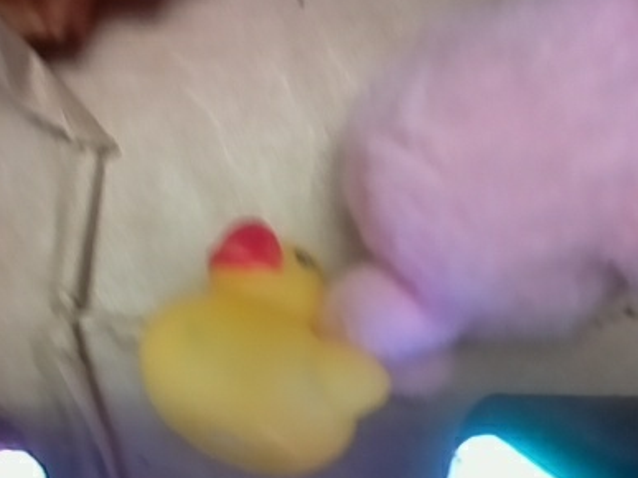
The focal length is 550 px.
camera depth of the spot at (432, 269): 0.066 m.
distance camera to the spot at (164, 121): 0.090 m.
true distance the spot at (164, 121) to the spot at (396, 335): 0.052 m.
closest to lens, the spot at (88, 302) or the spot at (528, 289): The spot at (528, 289).
